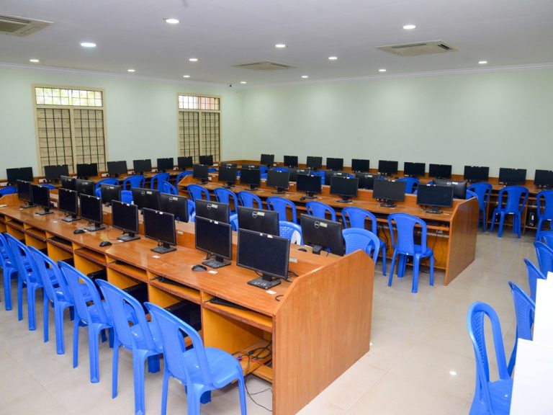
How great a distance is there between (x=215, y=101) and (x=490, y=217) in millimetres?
7848

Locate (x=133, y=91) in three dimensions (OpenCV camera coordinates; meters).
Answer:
(-3.41, -2.78, 10.12)

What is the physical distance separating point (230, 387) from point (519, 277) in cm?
401

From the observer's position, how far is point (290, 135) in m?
11.8

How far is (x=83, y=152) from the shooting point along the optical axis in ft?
31.1

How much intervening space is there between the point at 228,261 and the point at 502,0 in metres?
3.36

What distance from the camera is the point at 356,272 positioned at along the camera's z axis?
10.2 ft

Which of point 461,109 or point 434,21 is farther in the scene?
point 461,109

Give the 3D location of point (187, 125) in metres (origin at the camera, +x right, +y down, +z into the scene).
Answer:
(-2.41, -2.24, 11.50)

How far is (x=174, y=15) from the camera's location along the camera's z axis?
4.39m

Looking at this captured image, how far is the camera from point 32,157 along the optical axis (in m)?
8.62

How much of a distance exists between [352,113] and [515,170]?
398 cm

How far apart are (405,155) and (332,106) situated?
2.34m

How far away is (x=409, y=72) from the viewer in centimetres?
912

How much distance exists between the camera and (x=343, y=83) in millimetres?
10531

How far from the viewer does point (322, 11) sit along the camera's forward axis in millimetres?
4215

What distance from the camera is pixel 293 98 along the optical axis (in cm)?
1155

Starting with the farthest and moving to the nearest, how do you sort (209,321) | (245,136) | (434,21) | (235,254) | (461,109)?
(245,136), (461,109), (434,21), (235,254), (209,321)

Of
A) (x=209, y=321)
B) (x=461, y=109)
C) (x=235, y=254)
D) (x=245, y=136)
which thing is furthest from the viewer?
(x=245, y=136)

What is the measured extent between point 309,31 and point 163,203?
8.83ft

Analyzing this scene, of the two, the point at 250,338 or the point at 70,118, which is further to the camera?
the point at 70,118

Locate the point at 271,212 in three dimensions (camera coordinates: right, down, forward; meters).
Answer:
(-0.05, 0.04, 3.67)

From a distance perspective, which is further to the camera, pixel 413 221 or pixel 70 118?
pixel 70 118
